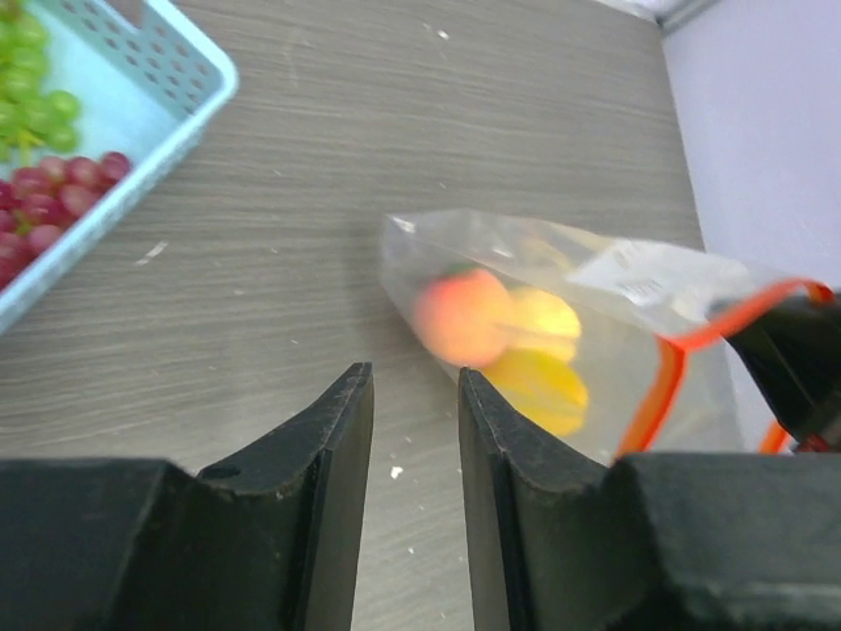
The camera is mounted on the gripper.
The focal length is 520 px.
<question>Estimate how far the basket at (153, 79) sits to the left or right of the gripper tips. In mm, please. Leave out the unit. Count right as positive.</question>
<answer>-179</answer>
<question>How far in front of the tool tip does the peach at (465, 309) sit along the approach axis, ignoring sideways offset? In mm, please. Leave out the unit.</question>
<answer>151</answer>
<question>How far is the basket in front of your fingers, counting only the direction they point? In mm, please. Leave out the unit.</question>
<answer>258</answer>
<question>distance left right from fingers to the peach at (465, 309)? In mm, please. Leave out the unit. Count right as positive.</question>
<answer>32</answer>
